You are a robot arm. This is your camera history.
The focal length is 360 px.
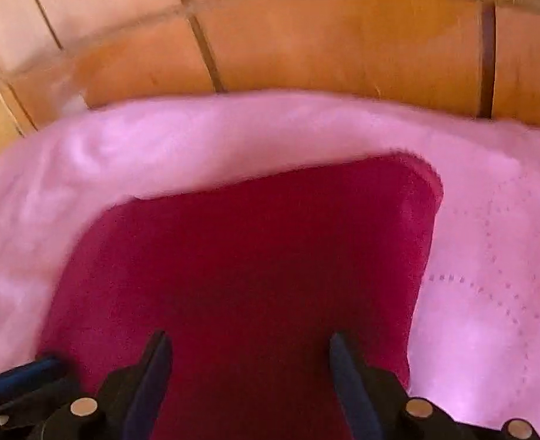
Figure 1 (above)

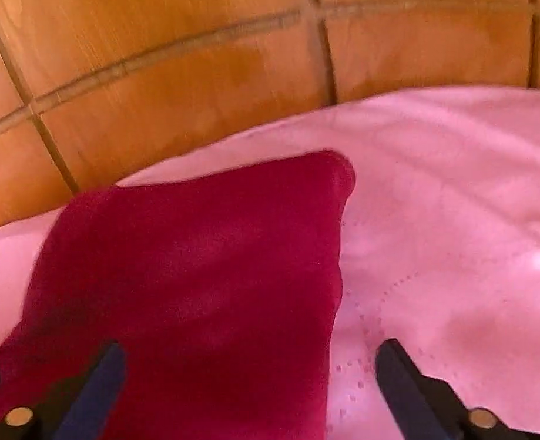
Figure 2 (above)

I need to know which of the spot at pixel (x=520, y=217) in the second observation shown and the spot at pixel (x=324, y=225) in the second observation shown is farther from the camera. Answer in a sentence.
The more distant is the spot at pixel (x=520, y=217) in the second observation shown.

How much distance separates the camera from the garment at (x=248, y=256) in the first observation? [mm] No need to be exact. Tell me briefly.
Around 184 mm.

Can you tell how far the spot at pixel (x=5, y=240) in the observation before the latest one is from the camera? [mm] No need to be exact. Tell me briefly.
Somewhere near 390 mm.

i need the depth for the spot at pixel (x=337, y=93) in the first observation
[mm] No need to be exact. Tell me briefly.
Approximately 481 mm.

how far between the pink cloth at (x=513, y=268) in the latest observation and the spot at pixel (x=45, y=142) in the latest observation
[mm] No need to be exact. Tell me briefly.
Best guess: 555 mm.

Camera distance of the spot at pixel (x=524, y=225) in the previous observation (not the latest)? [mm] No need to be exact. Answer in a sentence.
The depth is 214 mm.

